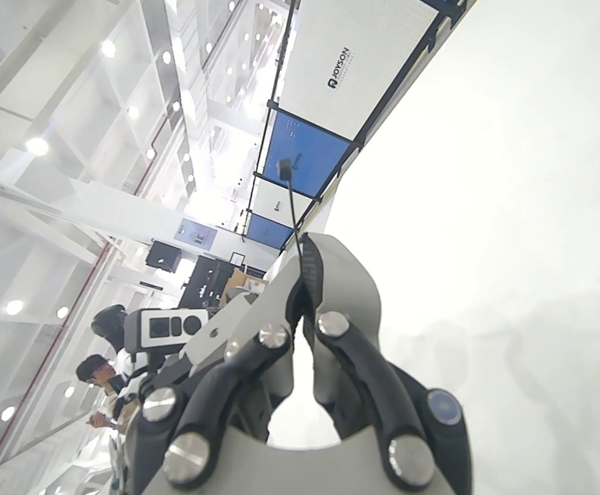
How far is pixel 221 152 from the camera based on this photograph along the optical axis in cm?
819.5

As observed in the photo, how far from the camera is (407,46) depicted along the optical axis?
2.277 meters

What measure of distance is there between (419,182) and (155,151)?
904.0 cm

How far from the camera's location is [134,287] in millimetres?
7853

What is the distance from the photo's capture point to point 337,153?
3515mm

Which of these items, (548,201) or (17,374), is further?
(17,374)

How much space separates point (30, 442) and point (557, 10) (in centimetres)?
1019.5

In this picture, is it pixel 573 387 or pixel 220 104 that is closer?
pixel 573 387

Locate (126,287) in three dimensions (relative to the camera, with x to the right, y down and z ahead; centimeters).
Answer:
(-456.3, 107.3, 787.2)

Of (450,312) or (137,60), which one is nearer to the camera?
(450,312)

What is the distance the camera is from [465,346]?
18.0cm

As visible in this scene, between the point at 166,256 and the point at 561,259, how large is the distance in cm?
603.5

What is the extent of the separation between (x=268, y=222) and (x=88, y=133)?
180.20 inches

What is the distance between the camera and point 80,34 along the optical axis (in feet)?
18.751

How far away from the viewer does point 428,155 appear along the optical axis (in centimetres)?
31.9

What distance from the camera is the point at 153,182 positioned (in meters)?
7.833

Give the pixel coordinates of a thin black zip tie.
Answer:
(293, 205)

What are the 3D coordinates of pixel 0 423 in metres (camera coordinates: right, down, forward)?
(-6.585, 3.909, 6.460)
